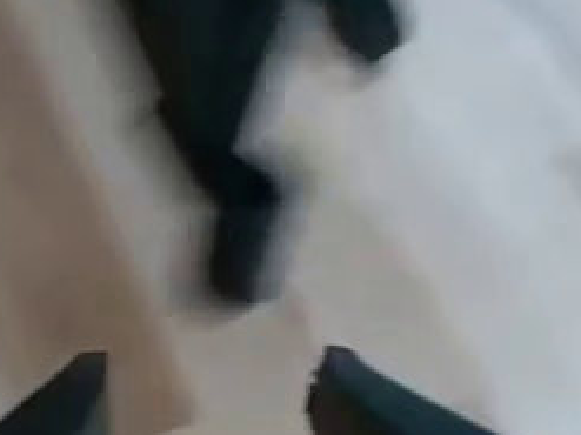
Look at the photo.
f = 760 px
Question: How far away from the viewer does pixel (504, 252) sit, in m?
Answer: 0.267

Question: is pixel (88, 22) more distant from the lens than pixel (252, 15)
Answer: yes

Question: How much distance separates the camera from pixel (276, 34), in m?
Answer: 0.144

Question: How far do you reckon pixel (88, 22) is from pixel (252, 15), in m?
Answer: 0.134

